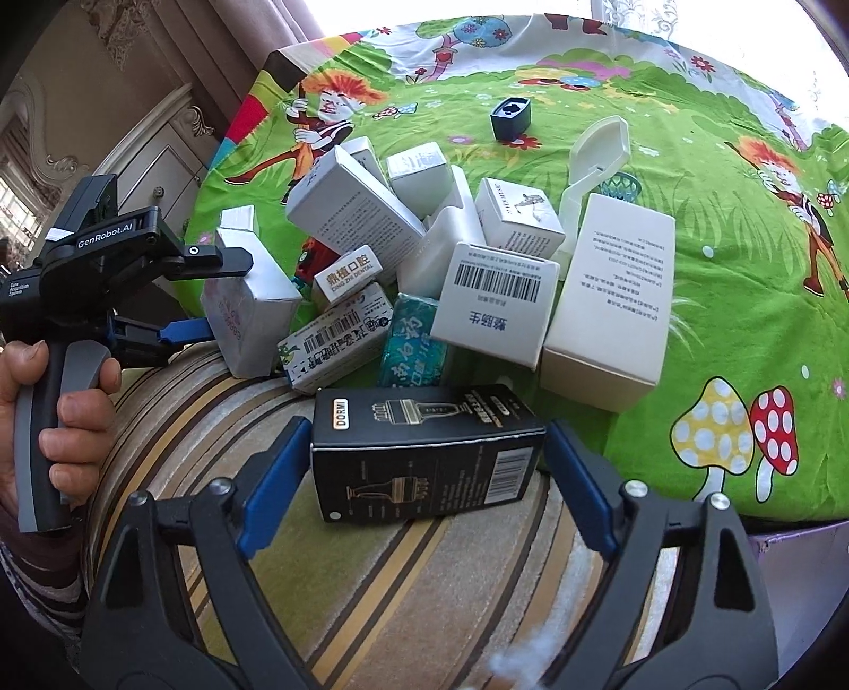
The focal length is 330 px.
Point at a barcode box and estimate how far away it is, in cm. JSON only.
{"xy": [494, 303], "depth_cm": 11.4}
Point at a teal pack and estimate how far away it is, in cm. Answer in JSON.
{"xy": [414, 340], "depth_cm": 15.0}
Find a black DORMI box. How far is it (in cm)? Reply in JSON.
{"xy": [425, 457], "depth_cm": 10.1}
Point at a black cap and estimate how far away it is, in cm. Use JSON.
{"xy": [511, 120], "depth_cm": 24.5}
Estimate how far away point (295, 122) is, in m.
0.35
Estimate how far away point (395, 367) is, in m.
0.15
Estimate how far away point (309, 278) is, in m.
0.21
